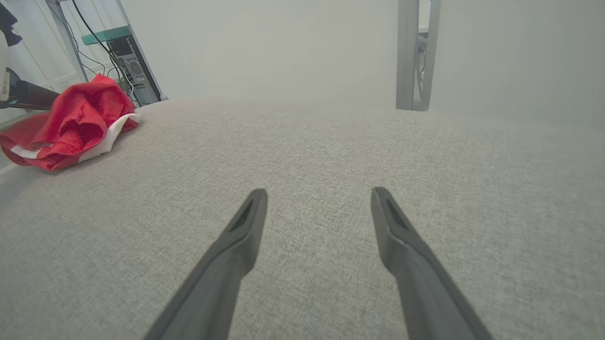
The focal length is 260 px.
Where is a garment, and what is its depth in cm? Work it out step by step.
Position in the image: (68, 121)
Edge pixels: (52, 103), (89, 159)
Size in the image = sqrt((89 - 52)^2 + (159 - 103)^2) = 67 px
True size ≈ 7.5 cm
Distance = focal length * true size / size in the image = 260 * 7.5 / 67 = 29.1 cm
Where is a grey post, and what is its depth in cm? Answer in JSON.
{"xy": [415, 37], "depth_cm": 49.5}
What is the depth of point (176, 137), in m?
0.30
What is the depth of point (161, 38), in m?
0.86
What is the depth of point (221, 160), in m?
0.23
